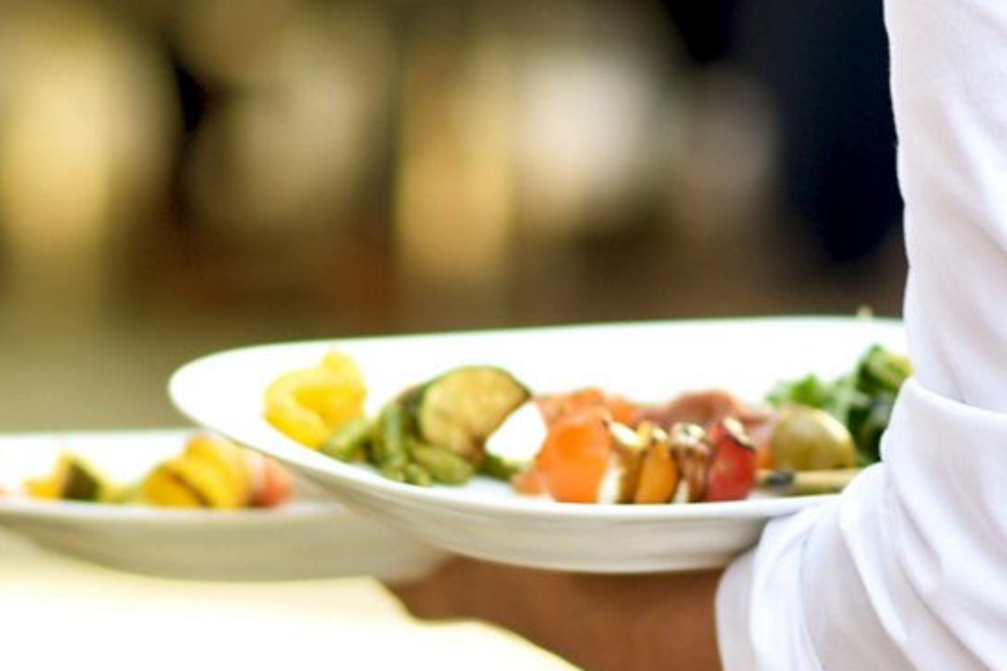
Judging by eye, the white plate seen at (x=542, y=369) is 1.74 m from the camera.
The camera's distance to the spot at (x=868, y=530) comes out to 1.46 m.
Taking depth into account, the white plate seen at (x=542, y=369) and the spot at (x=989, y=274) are 0.38 m apart.
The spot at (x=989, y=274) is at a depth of 1.39 m.
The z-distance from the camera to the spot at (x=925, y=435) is 1.42 m.
